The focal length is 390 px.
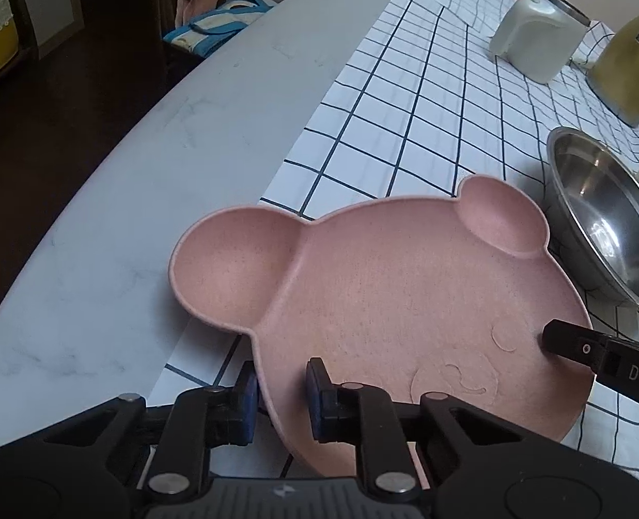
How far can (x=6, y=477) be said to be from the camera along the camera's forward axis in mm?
44

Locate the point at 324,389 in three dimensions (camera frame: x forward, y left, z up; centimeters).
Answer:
(11.2, -0.2, -3.9)

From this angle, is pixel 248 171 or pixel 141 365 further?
pixel 248 171

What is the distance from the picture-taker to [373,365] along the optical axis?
0.18 metres

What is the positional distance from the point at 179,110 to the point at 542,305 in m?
0.28

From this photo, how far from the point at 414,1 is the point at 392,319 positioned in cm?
51.7

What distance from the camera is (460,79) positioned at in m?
0.38

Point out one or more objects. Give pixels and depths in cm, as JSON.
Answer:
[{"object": "pink bear-shaped plate", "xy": [391, 295], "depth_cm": 19.7}]

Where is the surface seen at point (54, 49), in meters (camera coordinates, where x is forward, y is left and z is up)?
(1.371, 1.276, 1.076)

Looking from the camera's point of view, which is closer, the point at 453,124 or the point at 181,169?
the point at 181,169

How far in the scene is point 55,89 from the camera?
1223mm

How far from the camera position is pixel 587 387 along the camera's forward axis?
6.52 inches

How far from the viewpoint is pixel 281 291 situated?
0.588 feet

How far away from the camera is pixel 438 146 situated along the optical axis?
0.994ft

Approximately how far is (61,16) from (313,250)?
6.861 feet

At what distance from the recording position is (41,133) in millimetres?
1094

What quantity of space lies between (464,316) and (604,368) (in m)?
0.09

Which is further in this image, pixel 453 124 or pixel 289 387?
pixel 453 124
